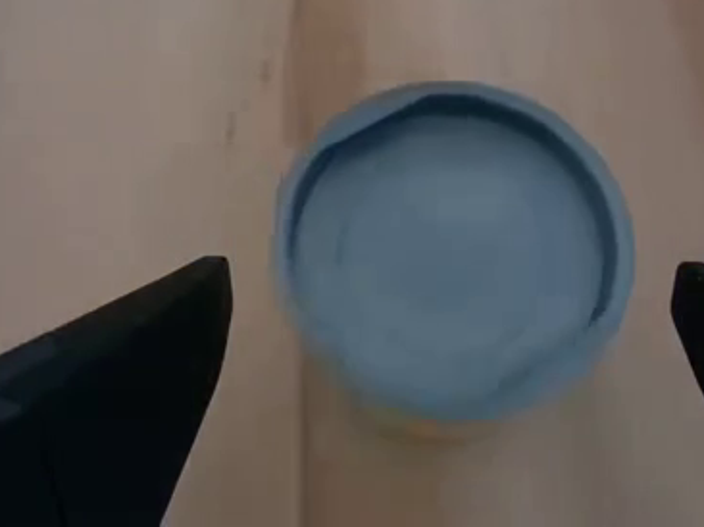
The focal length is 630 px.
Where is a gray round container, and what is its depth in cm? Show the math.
Location: (454, 227)
Edges: (377, 94), (531, 402)
Size in pixels = √((531 − 377)² + (402 − 94)²) = 344 px
True size ≈ 6.4 cm
Distance = focal length × true size ÷ size in pixels = 630 × 6.4 ÷ 344 = 11.7 cm
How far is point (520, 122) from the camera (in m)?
0.12
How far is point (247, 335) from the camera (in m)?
0.16
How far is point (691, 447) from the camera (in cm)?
15.2
